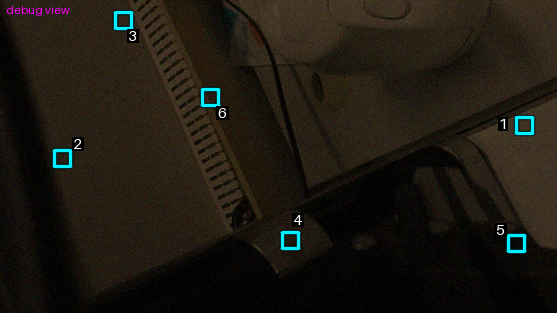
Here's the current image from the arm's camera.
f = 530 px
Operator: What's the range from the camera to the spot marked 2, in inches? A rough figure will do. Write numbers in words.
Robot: Twenty-five inches
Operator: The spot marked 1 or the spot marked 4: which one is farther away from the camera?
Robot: The spot marked 1
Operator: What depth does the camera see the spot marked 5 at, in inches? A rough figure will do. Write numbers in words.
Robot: Five inches
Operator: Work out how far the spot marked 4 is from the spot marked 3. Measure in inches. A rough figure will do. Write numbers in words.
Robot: Twenty-three inches
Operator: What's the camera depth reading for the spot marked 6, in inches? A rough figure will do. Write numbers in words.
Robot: Twenty-eight inches
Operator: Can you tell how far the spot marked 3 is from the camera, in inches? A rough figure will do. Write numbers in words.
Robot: Thirty-one inches
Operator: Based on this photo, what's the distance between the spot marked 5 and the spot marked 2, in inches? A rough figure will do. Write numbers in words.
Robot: Twenty-three inches
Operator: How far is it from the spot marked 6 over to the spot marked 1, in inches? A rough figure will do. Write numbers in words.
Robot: Sixteen inches
